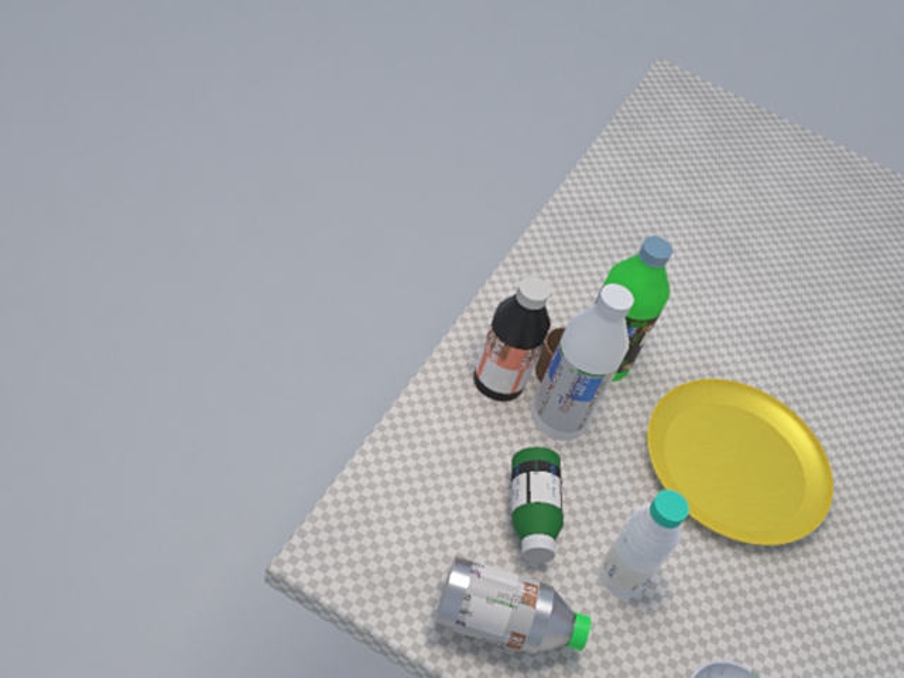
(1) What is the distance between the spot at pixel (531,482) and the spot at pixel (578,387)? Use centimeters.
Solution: 10
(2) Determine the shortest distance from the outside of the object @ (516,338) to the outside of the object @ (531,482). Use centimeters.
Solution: 8
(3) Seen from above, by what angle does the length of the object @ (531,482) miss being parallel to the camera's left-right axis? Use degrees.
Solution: 88
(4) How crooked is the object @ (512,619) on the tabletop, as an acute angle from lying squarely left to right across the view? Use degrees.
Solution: 13
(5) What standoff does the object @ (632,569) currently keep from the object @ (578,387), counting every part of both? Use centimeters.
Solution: 13
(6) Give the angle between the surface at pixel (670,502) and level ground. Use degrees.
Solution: 0
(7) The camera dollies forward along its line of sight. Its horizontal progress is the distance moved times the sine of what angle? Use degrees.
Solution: 41
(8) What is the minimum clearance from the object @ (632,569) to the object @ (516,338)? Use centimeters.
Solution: 19
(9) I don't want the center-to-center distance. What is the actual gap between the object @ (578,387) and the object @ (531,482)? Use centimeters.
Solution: 4
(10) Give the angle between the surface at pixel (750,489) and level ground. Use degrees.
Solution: 0
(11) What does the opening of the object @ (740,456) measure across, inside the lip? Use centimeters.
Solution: 20
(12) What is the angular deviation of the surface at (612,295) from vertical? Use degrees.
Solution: 89
